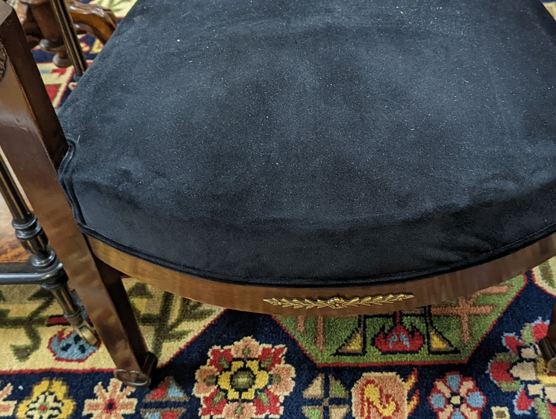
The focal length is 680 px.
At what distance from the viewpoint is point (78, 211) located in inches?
29.5

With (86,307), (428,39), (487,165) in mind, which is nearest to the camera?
(487,165)

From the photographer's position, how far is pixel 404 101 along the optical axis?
0.70 metres

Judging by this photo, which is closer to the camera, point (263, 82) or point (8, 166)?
point (263, 82)

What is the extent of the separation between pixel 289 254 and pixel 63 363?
60 cm

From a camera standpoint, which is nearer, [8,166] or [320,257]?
[320,257]

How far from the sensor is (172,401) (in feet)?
3.43

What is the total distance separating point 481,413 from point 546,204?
0.43m

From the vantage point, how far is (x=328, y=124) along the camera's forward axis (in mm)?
689

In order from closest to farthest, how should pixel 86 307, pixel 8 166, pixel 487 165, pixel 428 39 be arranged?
pixel 487 165 → pixel 428 39 → pixel 86 307 → pixel 8 166

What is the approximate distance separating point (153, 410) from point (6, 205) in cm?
38

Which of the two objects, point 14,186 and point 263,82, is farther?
point 14,186

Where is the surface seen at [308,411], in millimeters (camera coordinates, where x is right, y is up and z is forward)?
(45, -292, 1013)

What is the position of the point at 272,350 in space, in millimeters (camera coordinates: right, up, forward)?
(-8, -219, 1085)

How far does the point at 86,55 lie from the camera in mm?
1676

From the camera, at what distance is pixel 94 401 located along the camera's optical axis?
1061 mm

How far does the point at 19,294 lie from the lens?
1221 millimetres

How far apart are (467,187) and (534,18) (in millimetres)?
291

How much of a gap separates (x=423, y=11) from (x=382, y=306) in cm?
36

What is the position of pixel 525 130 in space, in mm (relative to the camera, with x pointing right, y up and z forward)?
(249, 79, 669)

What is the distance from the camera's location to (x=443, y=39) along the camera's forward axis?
30.0 inches

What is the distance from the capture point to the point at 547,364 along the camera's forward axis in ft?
3.27

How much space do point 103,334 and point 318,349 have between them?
1.09ft
